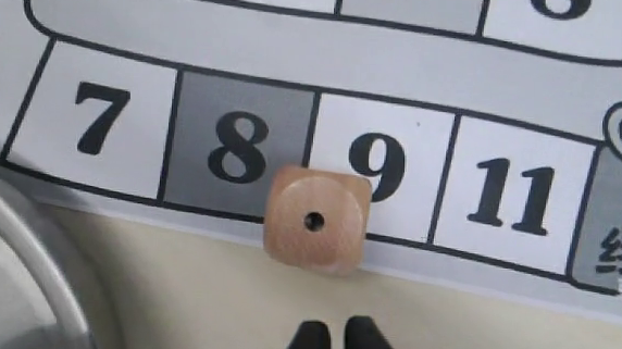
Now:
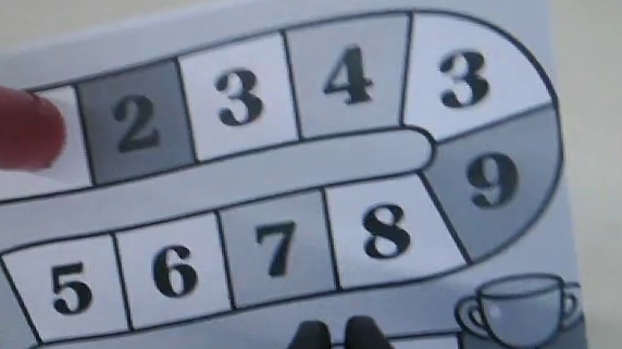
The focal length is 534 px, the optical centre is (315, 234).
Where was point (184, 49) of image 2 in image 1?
out of view
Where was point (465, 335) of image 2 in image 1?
[606, 149]
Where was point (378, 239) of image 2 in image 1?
out of view
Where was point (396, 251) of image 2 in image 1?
[568, 12]
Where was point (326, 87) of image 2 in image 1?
out of view
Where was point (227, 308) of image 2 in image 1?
[329, 10]
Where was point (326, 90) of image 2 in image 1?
out of view
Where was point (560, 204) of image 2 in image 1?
out of view
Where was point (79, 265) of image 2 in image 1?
out of view
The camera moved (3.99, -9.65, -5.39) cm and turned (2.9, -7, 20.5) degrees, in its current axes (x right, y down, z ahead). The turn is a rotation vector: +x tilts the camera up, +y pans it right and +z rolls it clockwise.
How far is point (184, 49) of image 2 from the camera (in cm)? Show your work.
Match in image 1: out of view, so can't triangulate
Estimated depth: about 22.6 cm
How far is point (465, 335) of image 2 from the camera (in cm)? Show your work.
Match in image 1: (606, 149)
Lens distortion: small
Corrected for the turn = (606, 149) rotated by (-2.9, 7, -20.5) degrees = (643, 57)
Parallax in y = 57 - 335 = -278 px
Pixels from centre = 57 - 234 = -177 px
Depth = (focal length * move down - pixels from centre * move ahead) / parallax = (534 * (-9.65) - (-177) * (-5.39)) / (-278) = (-5153.1 - 954.03) / (-278) = -6107.13 / (-278) = 22.0 cm
